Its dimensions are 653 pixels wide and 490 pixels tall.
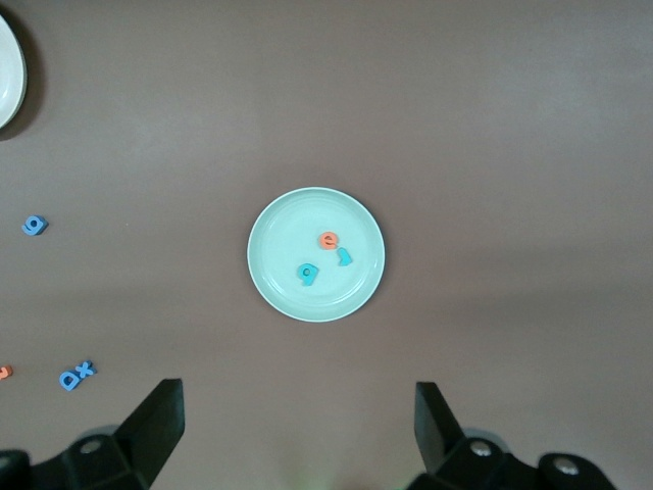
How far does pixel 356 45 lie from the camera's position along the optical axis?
535mm

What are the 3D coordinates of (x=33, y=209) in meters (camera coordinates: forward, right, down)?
(0.604, -0.457, -0.057)

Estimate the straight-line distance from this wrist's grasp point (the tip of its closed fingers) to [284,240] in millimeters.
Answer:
431

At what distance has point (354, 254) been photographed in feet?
1.915

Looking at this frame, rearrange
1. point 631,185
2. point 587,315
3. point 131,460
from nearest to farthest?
point 131,460 < point 631,185 < point 587,315

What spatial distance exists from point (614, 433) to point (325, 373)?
0.468 meters

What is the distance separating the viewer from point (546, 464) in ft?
0.318

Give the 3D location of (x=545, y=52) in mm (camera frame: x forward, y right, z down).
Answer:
(523, 290, -260)

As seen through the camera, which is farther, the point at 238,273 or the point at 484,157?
the point at 238,273

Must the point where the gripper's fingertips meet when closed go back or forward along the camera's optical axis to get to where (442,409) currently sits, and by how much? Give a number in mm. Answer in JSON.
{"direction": "back", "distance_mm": 39}

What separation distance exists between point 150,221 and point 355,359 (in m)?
0.382

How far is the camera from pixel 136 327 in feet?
2.075

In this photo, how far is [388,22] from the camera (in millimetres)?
527

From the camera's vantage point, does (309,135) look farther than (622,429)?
No

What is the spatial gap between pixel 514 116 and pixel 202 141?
44.1 cm

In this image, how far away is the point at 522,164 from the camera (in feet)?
1.811

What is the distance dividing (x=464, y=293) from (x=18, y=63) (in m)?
0.717

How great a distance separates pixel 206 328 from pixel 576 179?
593 mm

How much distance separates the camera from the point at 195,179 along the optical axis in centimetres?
58.2

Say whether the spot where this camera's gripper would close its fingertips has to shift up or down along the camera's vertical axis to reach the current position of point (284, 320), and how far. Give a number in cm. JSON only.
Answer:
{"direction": "down", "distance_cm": 5.4}

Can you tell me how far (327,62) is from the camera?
54.1 cm

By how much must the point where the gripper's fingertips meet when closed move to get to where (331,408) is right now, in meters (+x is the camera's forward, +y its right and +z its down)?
(0.476, 0.014, 0.204)

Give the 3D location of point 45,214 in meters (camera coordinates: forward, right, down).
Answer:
(0.605, -0.438, -0.049)

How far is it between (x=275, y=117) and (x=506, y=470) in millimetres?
532

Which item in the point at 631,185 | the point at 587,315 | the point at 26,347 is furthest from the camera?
the point at 26,347

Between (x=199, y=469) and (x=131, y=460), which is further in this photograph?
(x=199, y=469)

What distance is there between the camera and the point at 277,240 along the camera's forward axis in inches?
23.06
